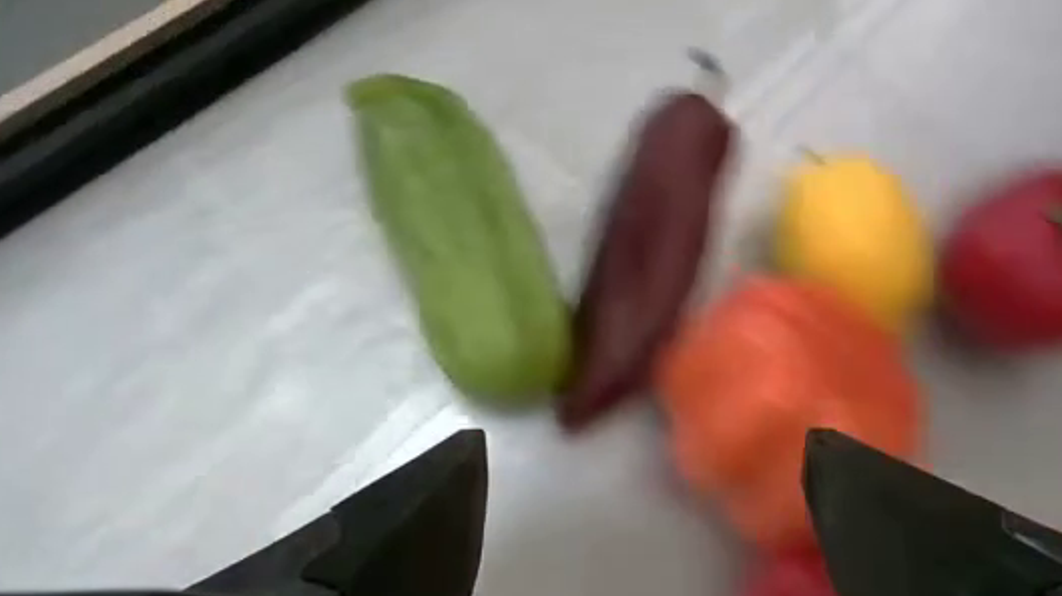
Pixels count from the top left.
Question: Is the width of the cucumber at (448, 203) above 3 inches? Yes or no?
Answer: No

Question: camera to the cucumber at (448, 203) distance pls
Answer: ~19.9 centimetres

